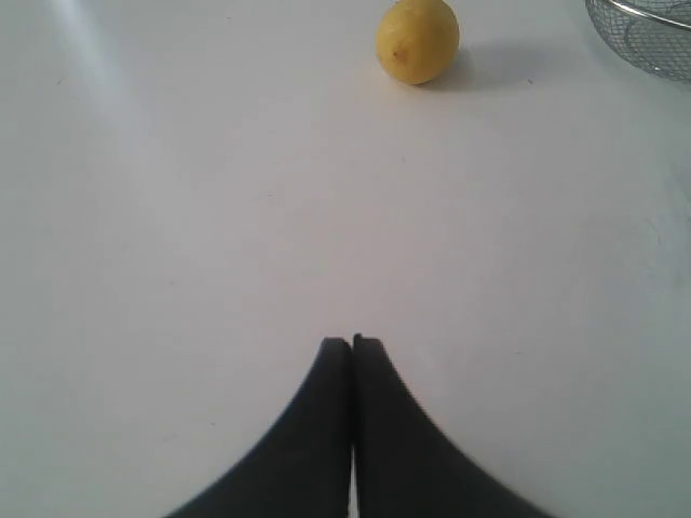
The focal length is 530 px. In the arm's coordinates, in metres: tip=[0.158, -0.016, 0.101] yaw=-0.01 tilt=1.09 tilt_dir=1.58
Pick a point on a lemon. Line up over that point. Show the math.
Lemon: at (418, 40)
Spot straight below the gripper: (358, 517)
Gap right in the picture ≈ 0.045 m
Gap up in the picture ≈ 0.272 m
Picture right, in the arm's axes = (cos(yaw), sin(yaw)) = (cos(-0.01), sin(-0.01)) = (1.000, -0.010)
Picture up, in the arm's axes = (-sin(yaw), cos(yaw)) = (0.010, 1.000)
Move = gap right × picture right + gap up × picture up = 0.045 × (1.000, -0.010) + 0.272 × (0.010, 1.000) = (0.048, 0.272) m
New position = tip + move = (0.158, -0.016) + (0.048, 0.272) = (0.206, 0.256) m
Length of the move = √(0.048² + 0.272²) = 0.276 m
Lined up already (within 0.02 m)? 0.276 ≥ 0.02, so no
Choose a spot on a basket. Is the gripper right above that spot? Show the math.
Basket: at (646, 31)
Spot straight below the gripper: (358, 517)
Gap right in the picture ≈ 0.194 m
Gap up in the picture ≈ 0.278 m
Picture right, in the arm's axes = (cos(yaw), sin(yaw)) = (cos(-0.01), sin(-0.01)) = (1.000, -0.010)
Picture up, in the arm's axes = (-sin(yaw), cos(yaw)) = (0.010, 1.000)
Move = gap right × picture right + gap up × picture up = 0.194 × (1.000, -0.010) + 0.278 × (0.010, 1.000) = (0.197, 0.276) m
New position = tip + move = (0.158, -0.016) + (0.197, 0.276) = (0.355, 0.260) m
Length of the move = √(0.197² + 0.276²) = 0.339 m
Lined up (within 0.02 m)? 0.339 ≥ 0.02, so no
